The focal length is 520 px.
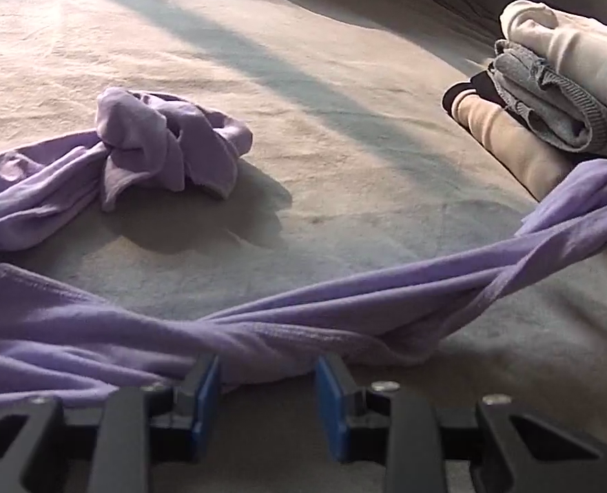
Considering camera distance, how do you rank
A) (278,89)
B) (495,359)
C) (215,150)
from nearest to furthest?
(495,359) → (215,150) → (278,89)

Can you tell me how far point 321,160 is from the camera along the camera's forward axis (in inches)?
14.00

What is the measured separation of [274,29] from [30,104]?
1.055ft

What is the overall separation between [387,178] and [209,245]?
0.153 metres

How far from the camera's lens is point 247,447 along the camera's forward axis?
0.576 ft

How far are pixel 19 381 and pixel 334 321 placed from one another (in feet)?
0.392

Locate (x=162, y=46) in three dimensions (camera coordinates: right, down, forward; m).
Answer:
(-0.130, -0.188, 0.444)

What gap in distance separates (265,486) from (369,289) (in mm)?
92

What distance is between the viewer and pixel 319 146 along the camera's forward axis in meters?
0.369

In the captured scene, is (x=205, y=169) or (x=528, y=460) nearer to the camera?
(x=528, y=460)

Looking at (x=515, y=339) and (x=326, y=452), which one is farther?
(x=515, y=339)

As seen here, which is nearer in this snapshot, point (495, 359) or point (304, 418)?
point (304, 418)

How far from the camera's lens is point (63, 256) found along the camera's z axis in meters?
0.223

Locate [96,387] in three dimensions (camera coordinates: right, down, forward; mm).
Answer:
(-69, 47, 158)

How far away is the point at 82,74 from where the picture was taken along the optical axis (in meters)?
0.364

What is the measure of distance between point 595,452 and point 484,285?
14.5 cm

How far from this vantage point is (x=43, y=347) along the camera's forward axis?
0.545ft

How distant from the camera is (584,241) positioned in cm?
22.9

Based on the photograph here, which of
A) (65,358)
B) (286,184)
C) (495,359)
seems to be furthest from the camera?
(286,184)

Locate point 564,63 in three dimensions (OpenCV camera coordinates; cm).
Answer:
(21.9, -15.0, 36.9)

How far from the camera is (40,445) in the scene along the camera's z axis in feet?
0.240

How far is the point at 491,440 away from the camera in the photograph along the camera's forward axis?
0.083 meters

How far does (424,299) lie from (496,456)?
13.3 centimetres
